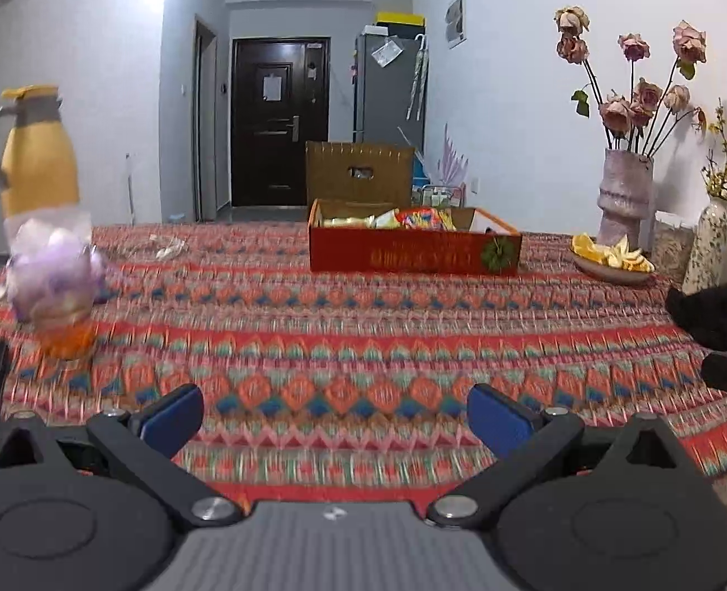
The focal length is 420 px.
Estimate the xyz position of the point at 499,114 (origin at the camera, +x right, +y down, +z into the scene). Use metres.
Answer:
(0.646, -0.839, 1.746)

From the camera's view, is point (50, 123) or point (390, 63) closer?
point (50, 123)

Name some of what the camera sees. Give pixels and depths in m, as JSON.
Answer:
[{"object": "patterned tablecloth", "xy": [340, 338], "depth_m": 0.419}, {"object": "red cardboard box", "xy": [415, 253], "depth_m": 0.600}]

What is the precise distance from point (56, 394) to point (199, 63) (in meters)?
4.105

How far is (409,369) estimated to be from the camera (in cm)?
36.9

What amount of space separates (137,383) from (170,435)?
0.819ft

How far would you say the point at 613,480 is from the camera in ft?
0.197

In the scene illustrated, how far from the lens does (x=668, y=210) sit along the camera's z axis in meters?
0.766

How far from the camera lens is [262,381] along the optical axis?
33.8 centimetres

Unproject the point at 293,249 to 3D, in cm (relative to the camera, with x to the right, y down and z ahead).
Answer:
(-11.9, -7.9, 69.8)

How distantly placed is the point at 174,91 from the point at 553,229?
9.331ft

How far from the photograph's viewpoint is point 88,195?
2554 mm

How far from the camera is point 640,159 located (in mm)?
723

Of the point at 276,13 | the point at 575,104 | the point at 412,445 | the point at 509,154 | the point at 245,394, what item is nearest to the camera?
the point at 412,445

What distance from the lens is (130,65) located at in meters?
2.257

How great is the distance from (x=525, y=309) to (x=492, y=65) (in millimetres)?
1735

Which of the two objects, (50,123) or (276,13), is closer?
(50,123)

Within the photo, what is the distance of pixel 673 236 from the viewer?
65.4cm
